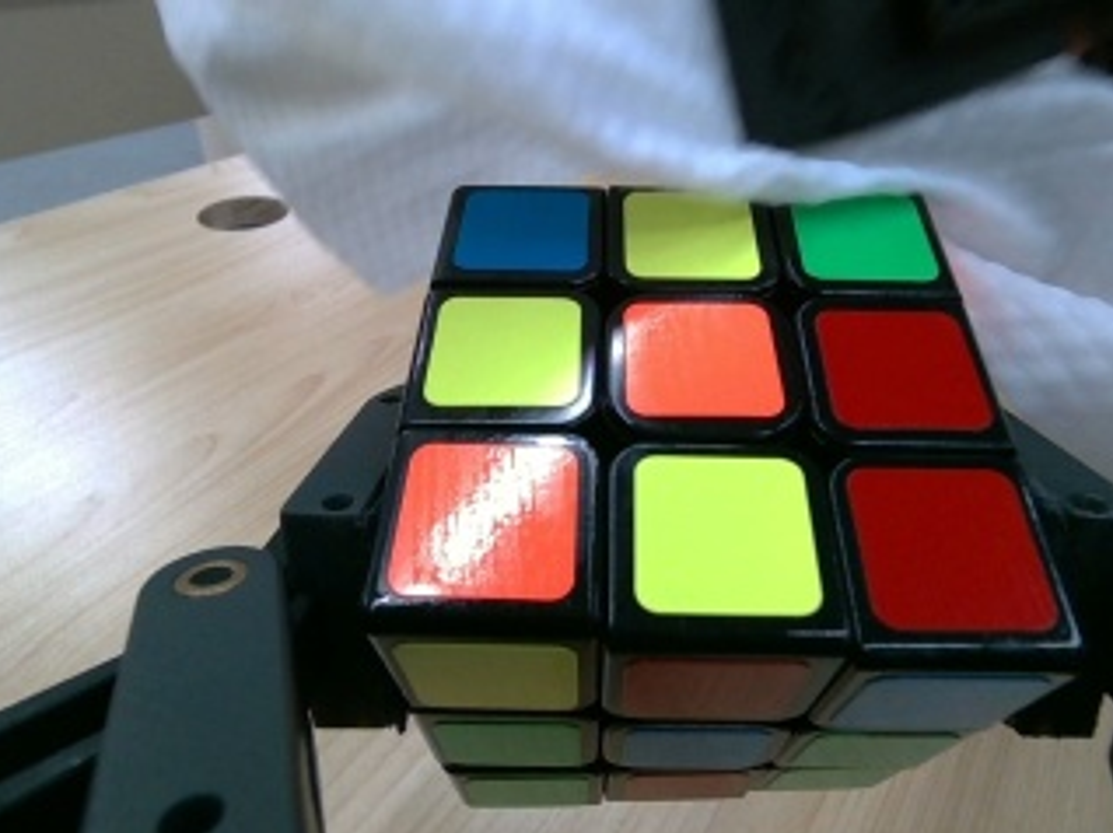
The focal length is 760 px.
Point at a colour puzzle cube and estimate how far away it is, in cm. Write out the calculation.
Location: (715, 593)
Edges: (386, 495), (1027, 495)
Size in pixels = 1027 - 386 = 641 px
True size ≈ 5.9 cm
Depth = focal length * true size / size in pixels = 760 * 5.9 / 641 = 7.0 cm
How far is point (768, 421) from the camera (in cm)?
7.5
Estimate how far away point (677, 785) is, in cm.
9.4
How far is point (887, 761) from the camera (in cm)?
8.5
